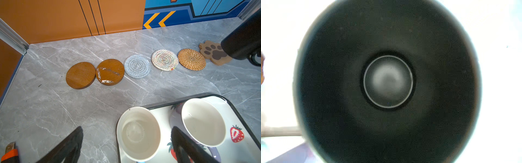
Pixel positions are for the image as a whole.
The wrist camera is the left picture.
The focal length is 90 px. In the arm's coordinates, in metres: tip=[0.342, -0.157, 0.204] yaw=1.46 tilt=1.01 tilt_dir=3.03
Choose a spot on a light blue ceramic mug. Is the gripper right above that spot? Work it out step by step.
Light blue ceramic mug: pixel (139, 135)
Going straight down, the gripper lands at: (126, 136)
Offset right in the picture ≈ 0.034 m
Offset up in the picture ≈ 0.003 m
Picture right, in the arm's axes = (cos(yaw), sin(yaw)) = (cos(1.46), sin(1.46)) = (0.111, 0.994)
Picture up, in the arm's axes = (-sin(yaw), cos(yaw)) = (-0.994, 0.111)
Move = offset right · picture right + offset up · picture up = 0.034 · (0.111, 0.994) + 0.003 · (-0.994, 0.111) = (0.001, 0.034) m
Goal = tip + move = (0.342, -0.157) + (0.001, 0.034) = (0.343, -0.123) m
Length of the move = √(0.001² + 0.034²) = 0.034 m
Lined up (within 0.02 m)? 0.034 ≥ 0.02, so no
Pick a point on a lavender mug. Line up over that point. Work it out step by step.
Lavender mug: pixel (203, 121)
Going straight down, the gripper lands at: (126, 136)
Offset right in the picture ≈ 0.193 m
Offset up in the picture ≈ 0.029 m
Picture right, in the arm's axes = (cos(yaw), sin(yaw)) = (cos(1.46), sin(1.46)) = (0.111, 0.994)
Picture up, in the arm's axes = (-sin(yaw), cos(yaw)) = (-0.994, 0.111)
Move = offset right · picture right + offset up · picture up = 0.193 · (0.111, 0.994) + 0.029 · (-0.994, 0.111) = (-0.007, 0.195) m
Goal = tip + move = (0.342, -0.157) + (-0.007, 0.195) = (0.335, 0.038) m
Length of the move = √((-0.007)² + 0.195²) = 0.195 m
Lined up before the move (within 0.02 m)? 0.195 ≥ 0.02, so no
